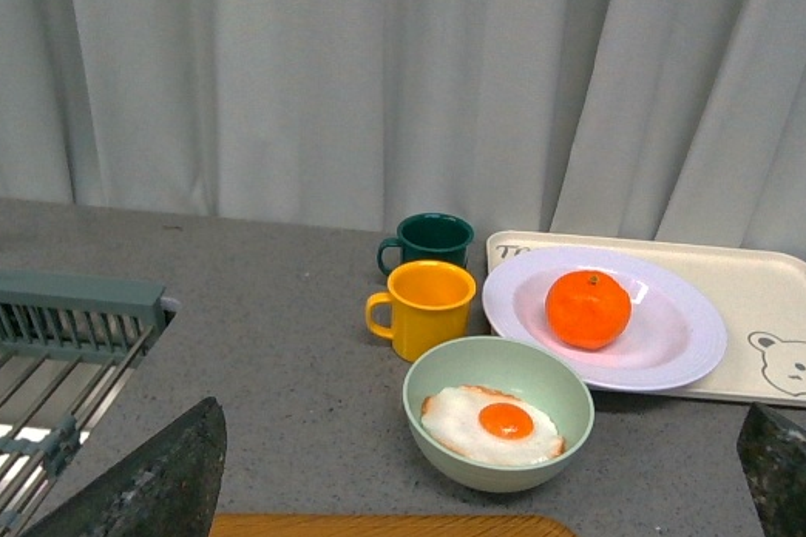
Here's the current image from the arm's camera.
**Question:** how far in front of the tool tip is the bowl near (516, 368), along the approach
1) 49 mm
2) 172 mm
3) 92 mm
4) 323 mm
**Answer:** 4

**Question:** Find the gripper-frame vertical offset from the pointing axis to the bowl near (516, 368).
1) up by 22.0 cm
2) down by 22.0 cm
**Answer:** 2

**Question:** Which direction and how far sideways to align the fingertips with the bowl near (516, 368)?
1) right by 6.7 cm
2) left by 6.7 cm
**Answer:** 1

